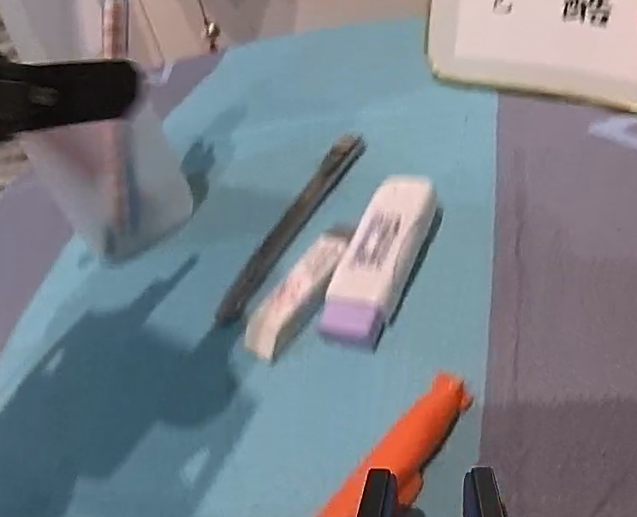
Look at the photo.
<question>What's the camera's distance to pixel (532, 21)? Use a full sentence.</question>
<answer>The distance between the camera and pixel (532, 21) comes out to 10.6 inches.</answer>
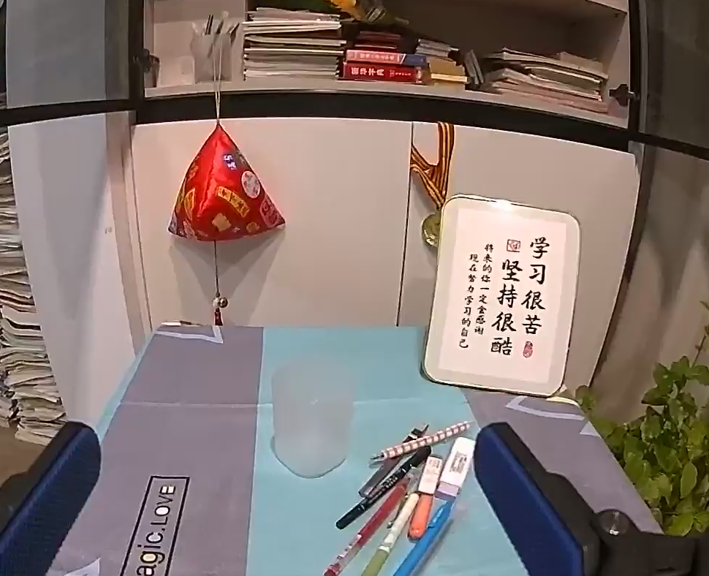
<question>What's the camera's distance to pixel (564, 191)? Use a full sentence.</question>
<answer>The distance between the camera and pixel (564, 191) comes out to 33.1 inches.</answer>
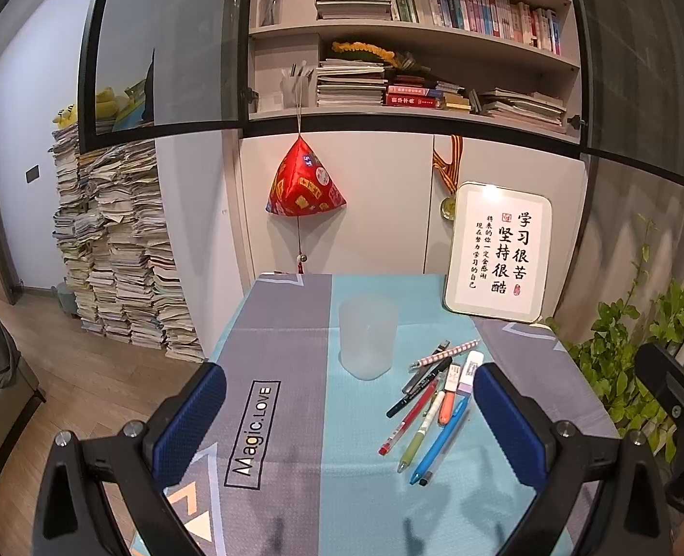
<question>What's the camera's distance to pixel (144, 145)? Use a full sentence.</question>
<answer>The distance between the camera and pixel (144, 145) comes out to 29.3 inches.</answer>
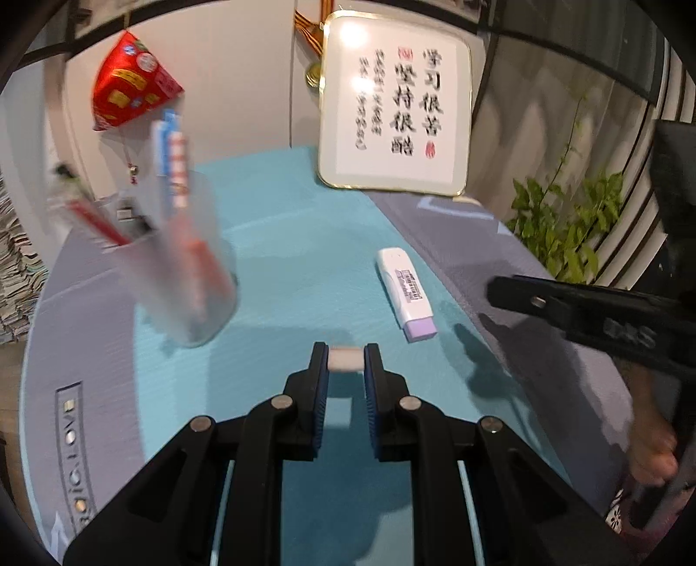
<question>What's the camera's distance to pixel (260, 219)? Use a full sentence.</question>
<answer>The distance between the camera and pixel (260, 219) comes out to 9.9 inches.</answer>
